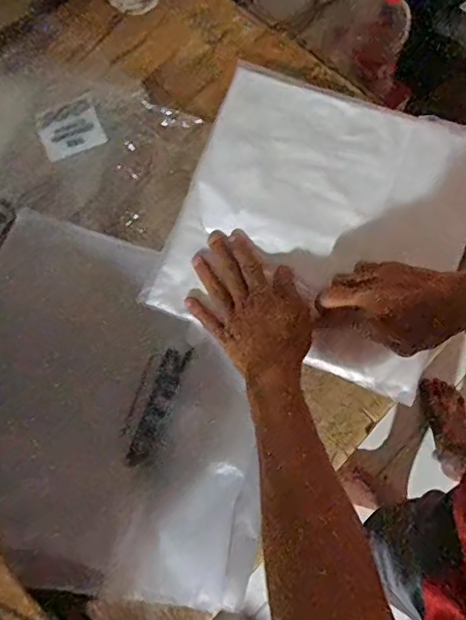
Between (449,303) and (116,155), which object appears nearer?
(449,303)

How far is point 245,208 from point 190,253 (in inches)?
2.93

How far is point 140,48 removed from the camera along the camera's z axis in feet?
2.081

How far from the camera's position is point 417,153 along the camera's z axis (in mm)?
528

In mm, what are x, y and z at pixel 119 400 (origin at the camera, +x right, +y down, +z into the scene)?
(-108, 87, 548)

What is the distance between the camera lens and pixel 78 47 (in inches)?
25.19

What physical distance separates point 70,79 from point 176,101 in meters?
0.122

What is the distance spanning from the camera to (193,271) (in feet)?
1.832

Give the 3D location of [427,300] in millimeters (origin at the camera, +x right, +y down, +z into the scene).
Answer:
(169, -9, 447)

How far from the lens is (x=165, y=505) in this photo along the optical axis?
525 mm

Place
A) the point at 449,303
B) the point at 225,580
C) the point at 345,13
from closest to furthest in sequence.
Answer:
the point at 449,303 → the point at 225,580 → the point at 345,13

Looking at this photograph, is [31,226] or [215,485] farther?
[31,226]

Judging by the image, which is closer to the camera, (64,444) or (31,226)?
(64,444)

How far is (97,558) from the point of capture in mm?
495

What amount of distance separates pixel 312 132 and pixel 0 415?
0.406 m

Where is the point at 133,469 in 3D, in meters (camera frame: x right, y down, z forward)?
(-0.091, 0.148, 0.533)

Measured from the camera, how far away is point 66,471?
20.27 inches

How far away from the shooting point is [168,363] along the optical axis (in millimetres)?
558

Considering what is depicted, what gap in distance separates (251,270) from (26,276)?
0.750 feet

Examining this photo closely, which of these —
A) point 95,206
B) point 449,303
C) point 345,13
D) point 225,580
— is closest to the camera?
point 449,303

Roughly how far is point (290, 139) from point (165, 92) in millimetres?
171

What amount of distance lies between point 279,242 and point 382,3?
20.09 inches

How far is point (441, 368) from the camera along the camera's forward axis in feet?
4.235
